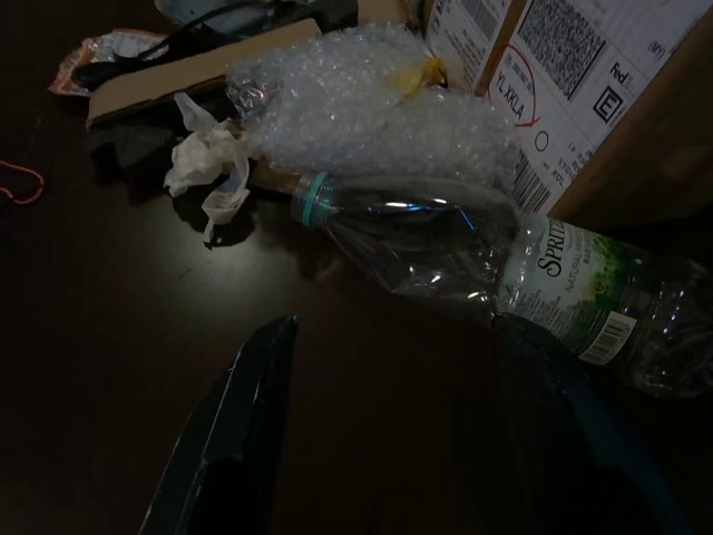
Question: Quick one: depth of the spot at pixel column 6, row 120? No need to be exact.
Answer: 29 centimetres

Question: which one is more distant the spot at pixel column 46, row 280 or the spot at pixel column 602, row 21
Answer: the spot at pixel column 46, row 280

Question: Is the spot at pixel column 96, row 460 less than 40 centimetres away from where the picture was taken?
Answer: yes

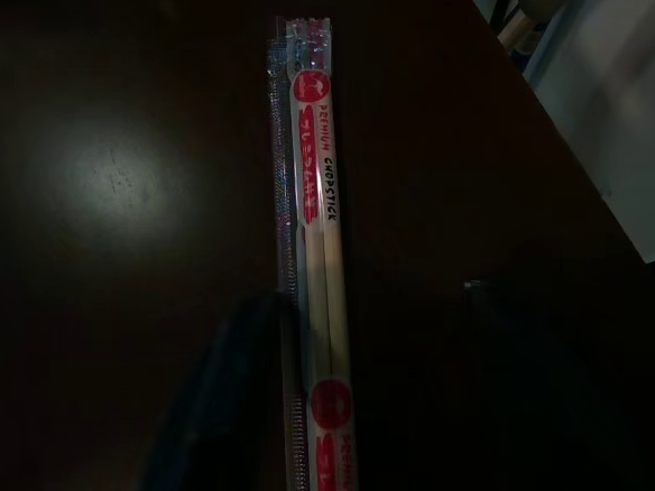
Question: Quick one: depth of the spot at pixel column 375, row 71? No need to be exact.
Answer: 13 centimetres

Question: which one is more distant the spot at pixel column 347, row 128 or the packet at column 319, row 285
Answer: the spot at pixel column 347, row 128

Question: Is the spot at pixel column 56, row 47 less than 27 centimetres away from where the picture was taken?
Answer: yes

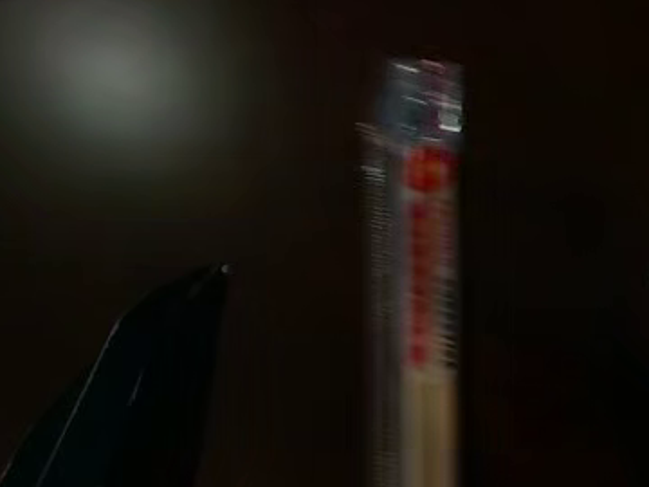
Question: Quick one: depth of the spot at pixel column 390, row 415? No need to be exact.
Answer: 15 centimetres

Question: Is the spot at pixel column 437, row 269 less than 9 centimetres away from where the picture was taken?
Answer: no

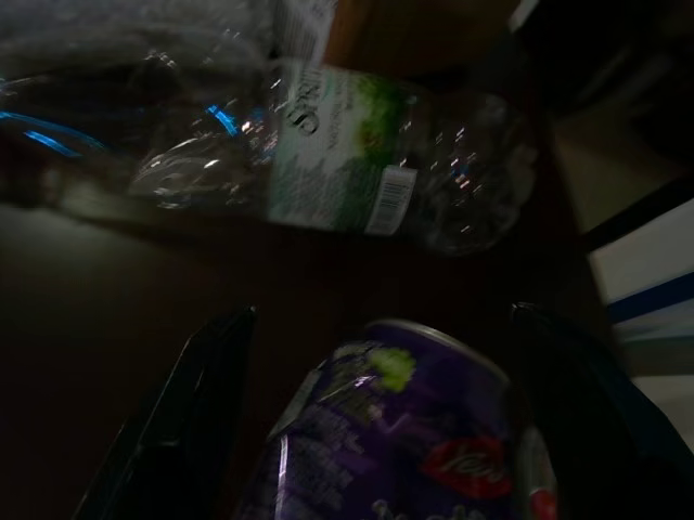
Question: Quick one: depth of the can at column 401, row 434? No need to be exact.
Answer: 10 centimetres

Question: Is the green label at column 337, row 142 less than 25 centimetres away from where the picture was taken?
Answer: yes

